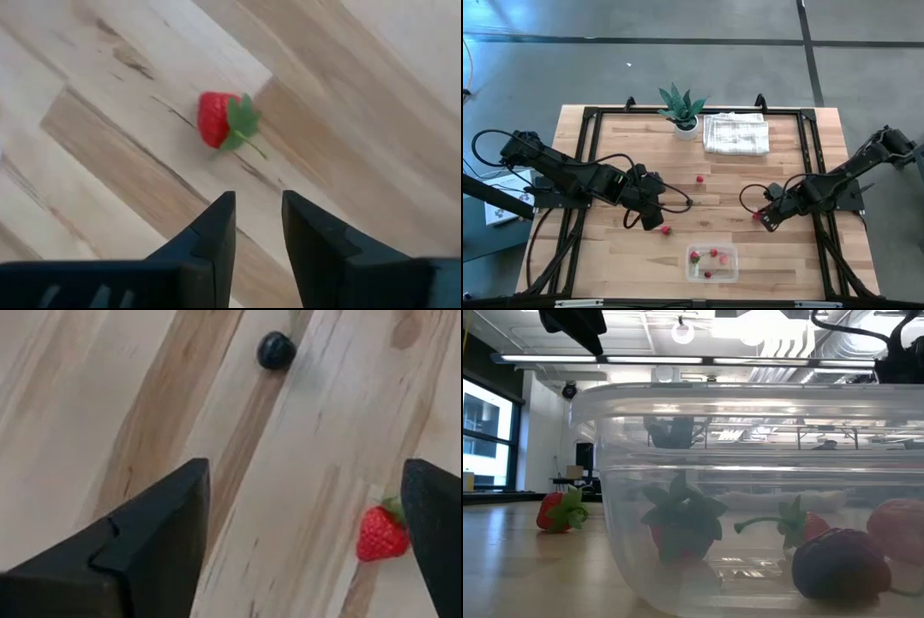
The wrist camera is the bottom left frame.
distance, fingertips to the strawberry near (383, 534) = 178 millimetres
